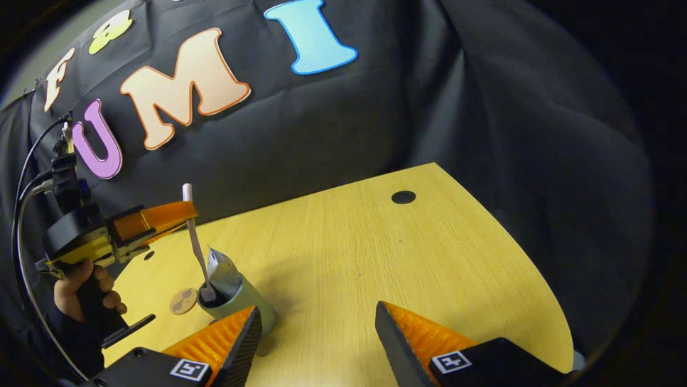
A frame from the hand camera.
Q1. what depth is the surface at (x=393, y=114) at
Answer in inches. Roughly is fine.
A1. ~23 in

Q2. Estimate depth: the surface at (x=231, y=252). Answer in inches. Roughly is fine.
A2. ~19 in

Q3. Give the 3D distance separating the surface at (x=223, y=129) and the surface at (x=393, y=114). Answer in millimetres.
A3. ~458 mm

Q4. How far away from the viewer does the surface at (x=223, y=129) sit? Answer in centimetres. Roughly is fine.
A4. ~55 cm

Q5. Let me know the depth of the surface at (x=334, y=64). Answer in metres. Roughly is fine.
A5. ~0.50 m

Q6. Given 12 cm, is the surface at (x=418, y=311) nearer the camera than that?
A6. no

